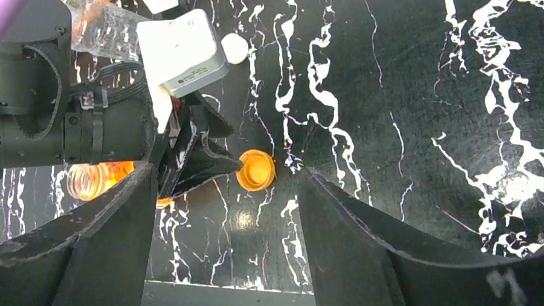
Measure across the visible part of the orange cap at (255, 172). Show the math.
Physical span: about 4.0 cm
Edges: (255, 150), (255, 190)
Span in the image = 190 - 150 = 40 px
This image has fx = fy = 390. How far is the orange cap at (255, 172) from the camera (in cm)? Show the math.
Distance = focal length * physical span / span in the image = 390 * 4.0 / 40 = 39.0 cm
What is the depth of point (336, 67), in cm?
36.0
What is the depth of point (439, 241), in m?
0.080
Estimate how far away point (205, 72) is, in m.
0.230
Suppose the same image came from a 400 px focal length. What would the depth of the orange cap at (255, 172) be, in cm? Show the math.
Distance = focal length * physical span / span in the image = 400 * 4.0 / 40 = 40.0 cm
